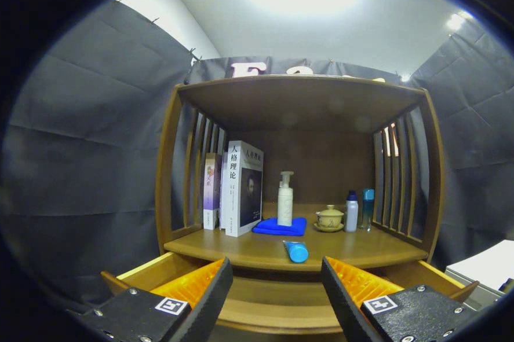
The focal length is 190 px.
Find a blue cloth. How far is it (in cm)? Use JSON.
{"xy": [268, 227], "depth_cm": 49.1}
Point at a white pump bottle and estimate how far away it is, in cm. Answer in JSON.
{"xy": [284, 191], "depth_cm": 53.8}
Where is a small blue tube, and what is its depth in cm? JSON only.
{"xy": [296, 250], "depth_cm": 29.2}
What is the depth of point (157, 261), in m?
0.262
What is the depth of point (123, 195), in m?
0.703
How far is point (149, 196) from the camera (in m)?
0.850
